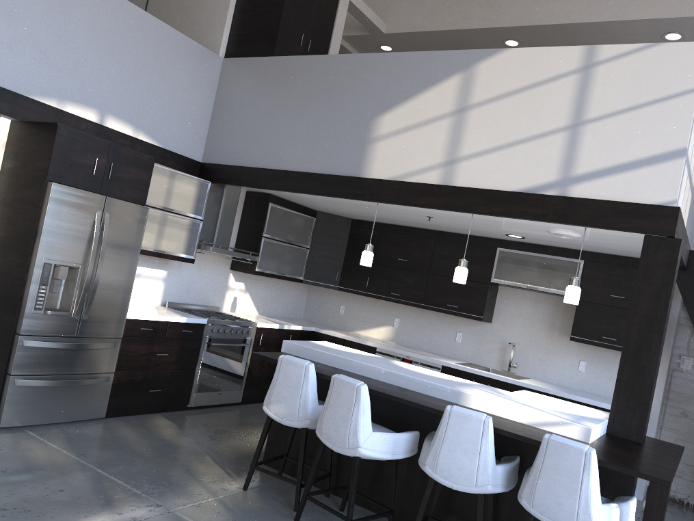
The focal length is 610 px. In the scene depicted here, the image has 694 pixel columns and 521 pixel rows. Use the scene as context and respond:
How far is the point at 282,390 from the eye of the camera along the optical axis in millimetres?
3947

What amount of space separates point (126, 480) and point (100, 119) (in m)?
3.04

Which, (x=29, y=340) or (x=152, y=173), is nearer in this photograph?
(x=29, y=340)

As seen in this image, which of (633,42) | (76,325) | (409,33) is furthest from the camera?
(409,33)

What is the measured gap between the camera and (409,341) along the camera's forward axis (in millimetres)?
7291

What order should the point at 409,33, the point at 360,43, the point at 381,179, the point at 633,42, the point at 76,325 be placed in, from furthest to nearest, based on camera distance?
the point at 360,43 → the point at 409,33 → the point at 633,42 → the point at 381,179 → the point at 76,325

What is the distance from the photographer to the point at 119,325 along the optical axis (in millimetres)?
4886

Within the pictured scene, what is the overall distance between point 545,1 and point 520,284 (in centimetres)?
304

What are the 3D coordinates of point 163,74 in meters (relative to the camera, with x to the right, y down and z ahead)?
(-1.71, -1.74, 5.69)

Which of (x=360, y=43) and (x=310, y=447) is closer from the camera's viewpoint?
(x=310, y=447)

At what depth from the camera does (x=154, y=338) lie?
5233 millimetres

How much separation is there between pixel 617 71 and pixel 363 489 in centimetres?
338

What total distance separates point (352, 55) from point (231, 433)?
11.5ft

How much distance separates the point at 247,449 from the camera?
490cm

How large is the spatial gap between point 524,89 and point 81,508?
4026mm

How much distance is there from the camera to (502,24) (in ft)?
22.2

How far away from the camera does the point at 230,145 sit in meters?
6.06

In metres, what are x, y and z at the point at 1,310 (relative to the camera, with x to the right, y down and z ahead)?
(-2.48, 0.36, 4.35)

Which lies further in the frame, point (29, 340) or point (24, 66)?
point (24, 66)

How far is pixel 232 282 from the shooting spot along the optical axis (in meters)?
6.90

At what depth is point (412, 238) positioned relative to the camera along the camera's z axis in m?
7.09

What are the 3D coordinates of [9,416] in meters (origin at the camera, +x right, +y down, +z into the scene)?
(-2.37, 1.09, 4.23)

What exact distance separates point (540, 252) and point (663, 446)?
2.73m
